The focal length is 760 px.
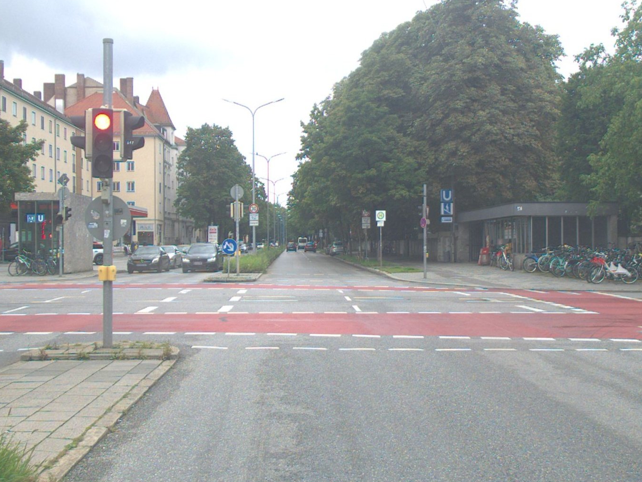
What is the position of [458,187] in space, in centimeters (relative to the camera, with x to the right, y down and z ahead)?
(888, -331, 4952)

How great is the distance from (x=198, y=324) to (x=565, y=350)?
6.67 metres

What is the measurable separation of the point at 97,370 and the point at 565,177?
3887 cm

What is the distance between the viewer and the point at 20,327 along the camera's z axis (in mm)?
14193

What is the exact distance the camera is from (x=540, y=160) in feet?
172

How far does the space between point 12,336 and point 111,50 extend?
5.35 m

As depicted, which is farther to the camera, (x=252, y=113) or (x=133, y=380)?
(x=252, y=113)

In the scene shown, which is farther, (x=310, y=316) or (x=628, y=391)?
(x=310, y=316)

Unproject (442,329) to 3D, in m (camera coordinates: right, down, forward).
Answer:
(2.15, 1.49, 13.52)

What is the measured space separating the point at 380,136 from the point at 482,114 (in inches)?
245

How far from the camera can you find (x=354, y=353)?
10.7m

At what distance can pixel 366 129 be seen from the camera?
47473 mm

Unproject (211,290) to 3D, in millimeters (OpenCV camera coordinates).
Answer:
(-3441, 1488, 23965)

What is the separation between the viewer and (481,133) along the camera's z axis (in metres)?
46.1

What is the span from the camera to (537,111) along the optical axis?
1893 inches

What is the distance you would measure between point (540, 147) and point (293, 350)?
40108mm

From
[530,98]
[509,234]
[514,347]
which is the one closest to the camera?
[514,347]

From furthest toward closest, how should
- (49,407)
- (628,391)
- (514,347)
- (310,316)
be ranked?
(310,316)
(514,347)
(628,391)
(49,407)

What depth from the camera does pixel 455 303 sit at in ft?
63.8

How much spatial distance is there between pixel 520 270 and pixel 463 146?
13.1m

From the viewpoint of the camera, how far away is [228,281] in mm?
29206

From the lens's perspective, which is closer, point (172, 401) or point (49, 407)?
point (49, 407)

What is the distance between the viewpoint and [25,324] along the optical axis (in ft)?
47.8
